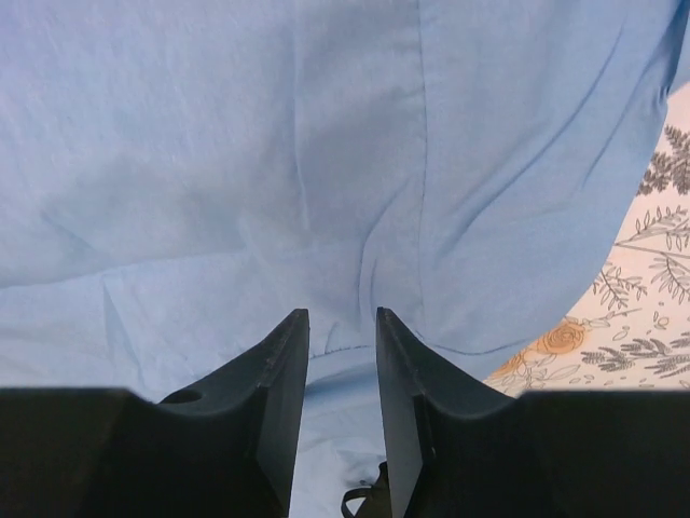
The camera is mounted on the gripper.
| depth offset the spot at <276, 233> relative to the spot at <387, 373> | 12cm |
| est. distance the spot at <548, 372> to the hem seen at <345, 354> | 13cm |
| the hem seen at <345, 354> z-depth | 27cm |
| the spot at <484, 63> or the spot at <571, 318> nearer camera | The spot at <484, 63> |
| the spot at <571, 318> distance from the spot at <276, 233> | 18cm |
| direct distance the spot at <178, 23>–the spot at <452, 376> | 18cm |
